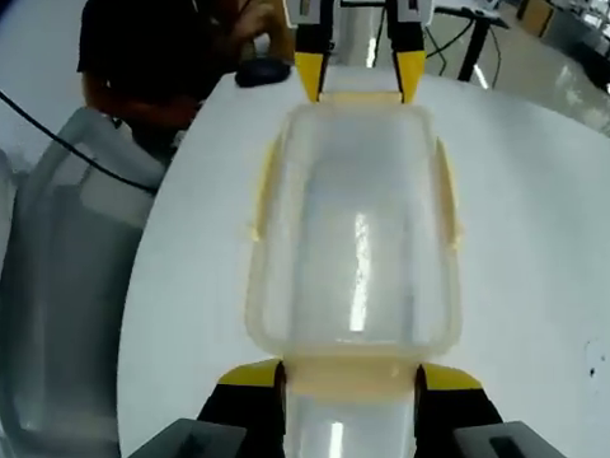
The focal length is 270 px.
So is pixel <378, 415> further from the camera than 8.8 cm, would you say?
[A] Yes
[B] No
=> A
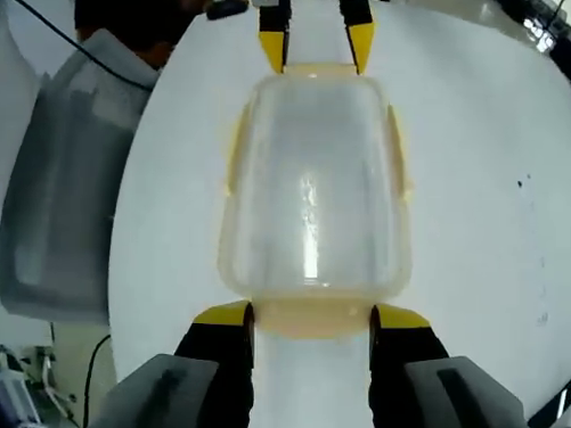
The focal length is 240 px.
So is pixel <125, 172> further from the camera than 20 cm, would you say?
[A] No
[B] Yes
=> B
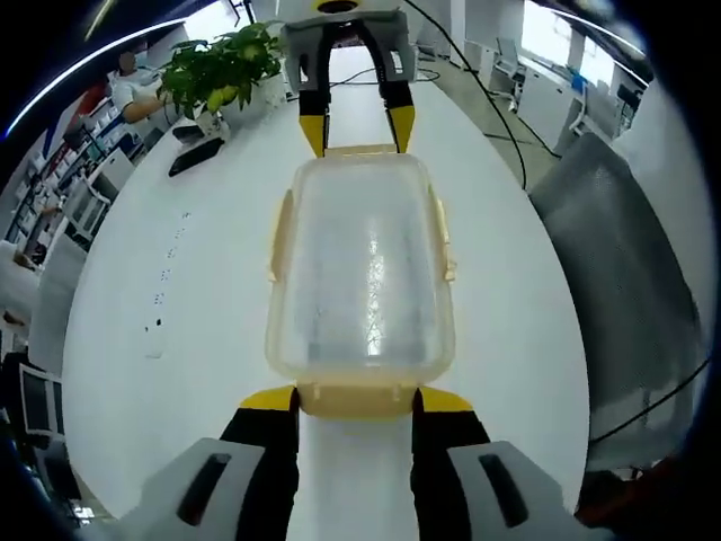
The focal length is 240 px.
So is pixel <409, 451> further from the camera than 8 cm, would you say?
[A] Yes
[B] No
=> A
